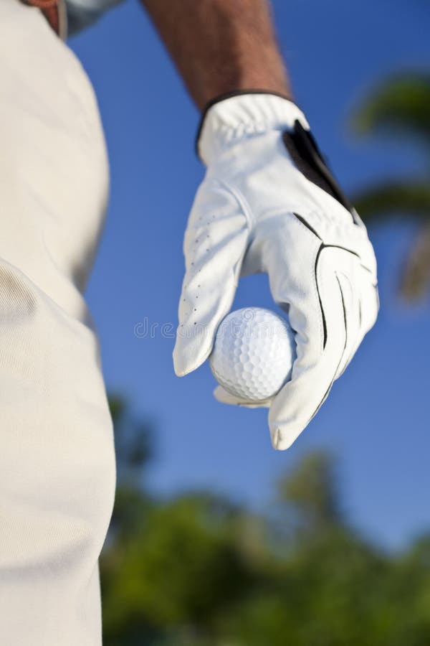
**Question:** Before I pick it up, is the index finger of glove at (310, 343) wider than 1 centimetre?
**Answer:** Yes

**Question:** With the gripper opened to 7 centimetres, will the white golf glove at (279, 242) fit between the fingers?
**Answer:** No

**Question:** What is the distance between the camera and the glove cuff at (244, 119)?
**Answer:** 64.0 centimetres

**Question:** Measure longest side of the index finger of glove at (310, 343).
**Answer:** 9.6 centimetres

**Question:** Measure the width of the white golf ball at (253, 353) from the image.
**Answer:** 4.4 centimetres

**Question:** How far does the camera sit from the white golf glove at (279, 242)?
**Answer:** 59.6 centimetres

